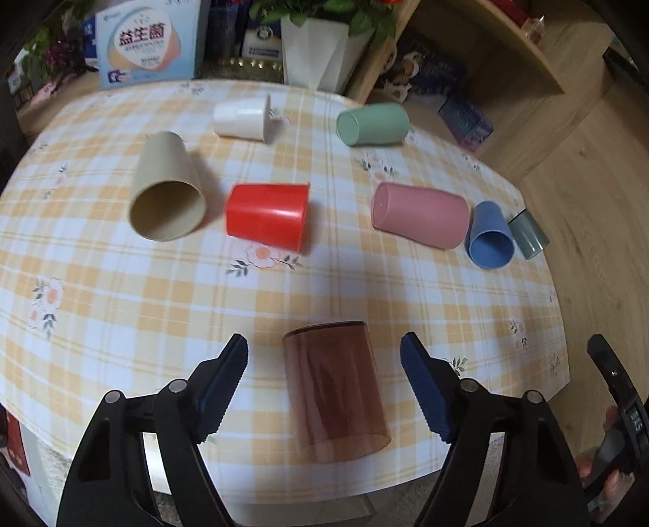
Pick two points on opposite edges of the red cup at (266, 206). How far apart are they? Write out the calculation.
True size ≈ 4.9 cm
Edges: (262, 242), (269, 184)
Size in the image = √((269 − 262)² + (242 − 184)²) = 58 px
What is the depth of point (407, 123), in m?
0.33
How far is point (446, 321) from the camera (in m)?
0.27
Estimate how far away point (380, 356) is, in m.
0.22
